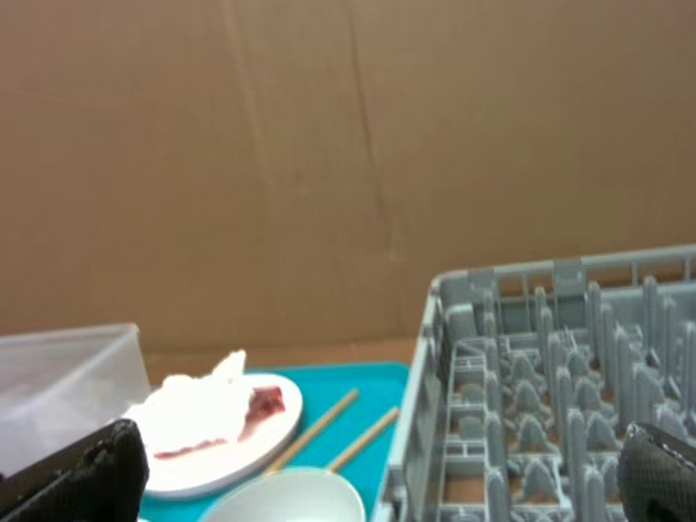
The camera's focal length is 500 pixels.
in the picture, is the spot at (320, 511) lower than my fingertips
Yes

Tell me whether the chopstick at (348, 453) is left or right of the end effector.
left

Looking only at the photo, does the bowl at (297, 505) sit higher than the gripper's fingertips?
No

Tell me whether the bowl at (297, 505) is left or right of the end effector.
left

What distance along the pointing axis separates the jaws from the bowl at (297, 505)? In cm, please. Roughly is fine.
19

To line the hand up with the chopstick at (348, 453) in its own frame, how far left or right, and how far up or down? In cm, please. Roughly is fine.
left: 3; down: 27

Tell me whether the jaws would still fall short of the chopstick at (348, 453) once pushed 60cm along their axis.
No

